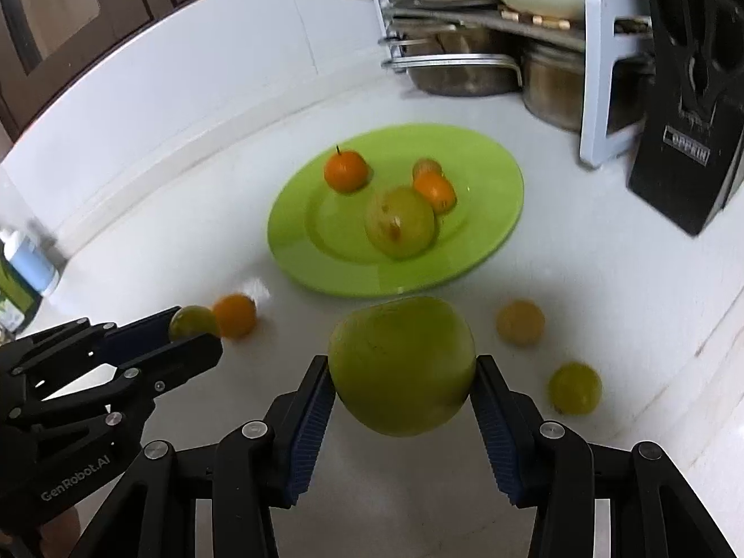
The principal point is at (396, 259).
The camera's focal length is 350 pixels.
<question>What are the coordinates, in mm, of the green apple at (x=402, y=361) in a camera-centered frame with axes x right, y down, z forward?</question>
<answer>(0, 26, 94)</answer>
